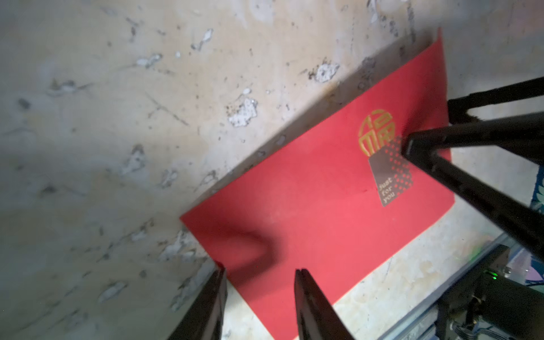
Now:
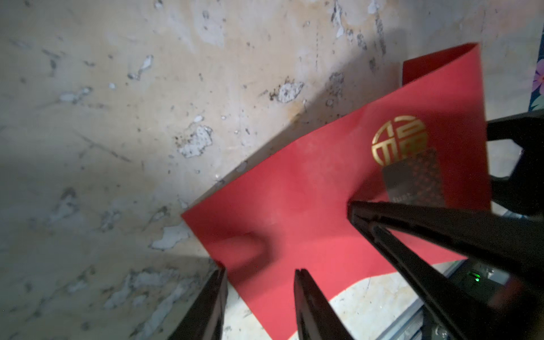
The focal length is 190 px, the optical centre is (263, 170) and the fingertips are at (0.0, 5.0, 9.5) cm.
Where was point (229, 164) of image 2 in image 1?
[270, 137]
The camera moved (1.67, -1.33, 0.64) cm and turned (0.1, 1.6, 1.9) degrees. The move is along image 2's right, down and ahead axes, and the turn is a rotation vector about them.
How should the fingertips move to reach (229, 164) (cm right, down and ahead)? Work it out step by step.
In image 1: (270, 137)
Lens distortion: small
With the camera's turn undone = (270, 137) rotated by (-0.1, -1.6, -1.9) degrees = (264, 137)
Parallax in x = 264 - 229 = 35 px
Pixels from centre = 264 - 263 = 1 px
Depth = (focal length * move right - pixels from centre * move ahead) / parallax = (190 * 1.67 - 1 * 0.64) / 35 = (317.3 - 0.64) / 35 = 316.66 / 35 = 9.0 cm
Right of the camera = (x - centre x) * depth / focal length = (229 - 263) * 9.0 / 190 = -1.6 cm
Down from the camera = (y - centre y) * depth / focal length = (164 - 170) * 9.0 / 190 = -0.3 cm
From the fingertips = (right, down, depth) - fingertips = (-1.6, -0.3, 9.0) - (0.0, 5.0, 9.5) = (-1.6, -5.3, -0.5) cm
Between the fingers? no
